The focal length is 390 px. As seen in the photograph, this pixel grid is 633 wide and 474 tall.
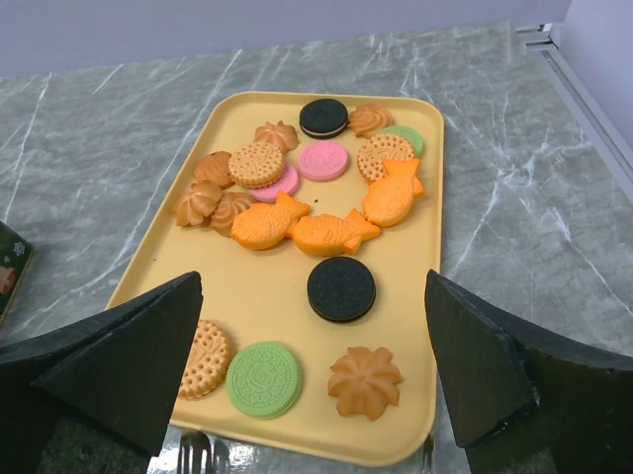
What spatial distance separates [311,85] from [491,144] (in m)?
0.196

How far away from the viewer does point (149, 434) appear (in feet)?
0.354

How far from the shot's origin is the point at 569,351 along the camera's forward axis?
0.076m

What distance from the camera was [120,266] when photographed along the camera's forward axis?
302mm

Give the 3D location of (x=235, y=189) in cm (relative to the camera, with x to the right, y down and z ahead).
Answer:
(-7.5, -4.0, 33.3)

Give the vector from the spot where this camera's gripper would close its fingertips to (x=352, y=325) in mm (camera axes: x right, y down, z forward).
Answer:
(24, 40, 105)

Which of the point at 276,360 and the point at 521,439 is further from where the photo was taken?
the point at 276,360

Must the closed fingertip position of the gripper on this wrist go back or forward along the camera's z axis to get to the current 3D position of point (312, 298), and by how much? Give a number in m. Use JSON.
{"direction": "forward", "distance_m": 0.108}

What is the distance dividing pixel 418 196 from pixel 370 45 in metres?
0.249

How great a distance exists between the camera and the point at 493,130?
1.160 ft

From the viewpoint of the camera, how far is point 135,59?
47.9 centimetres

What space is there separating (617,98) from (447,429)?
366 millimetres

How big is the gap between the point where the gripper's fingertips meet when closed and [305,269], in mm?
134

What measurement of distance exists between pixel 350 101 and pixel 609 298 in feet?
0.877

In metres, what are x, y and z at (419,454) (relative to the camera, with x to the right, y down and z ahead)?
(0.053, 0.120, 0.210)

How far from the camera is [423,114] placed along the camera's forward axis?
1.196ft

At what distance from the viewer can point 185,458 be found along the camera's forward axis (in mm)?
217

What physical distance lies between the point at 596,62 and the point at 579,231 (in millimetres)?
237

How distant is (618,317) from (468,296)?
0.198 meters

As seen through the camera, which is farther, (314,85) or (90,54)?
(90,54)

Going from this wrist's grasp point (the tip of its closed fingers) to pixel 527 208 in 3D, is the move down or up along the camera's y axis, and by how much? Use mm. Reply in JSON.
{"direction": "up", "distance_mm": 39}

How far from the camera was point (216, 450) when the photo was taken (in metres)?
0.221

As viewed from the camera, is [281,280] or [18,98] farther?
[18,98]

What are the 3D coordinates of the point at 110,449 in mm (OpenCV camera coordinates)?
(-49, 49, 89)

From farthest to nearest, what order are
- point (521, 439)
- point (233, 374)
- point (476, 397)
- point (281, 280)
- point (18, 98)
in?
point (18, 98) > point (281, 280) > point (233, 374) > point (476, 397) > point (521, 439)

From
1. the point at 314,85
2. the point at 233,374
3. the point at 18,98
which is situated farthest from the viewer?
the point at 18,98

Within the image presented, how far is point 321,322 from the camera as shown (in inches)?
10.13
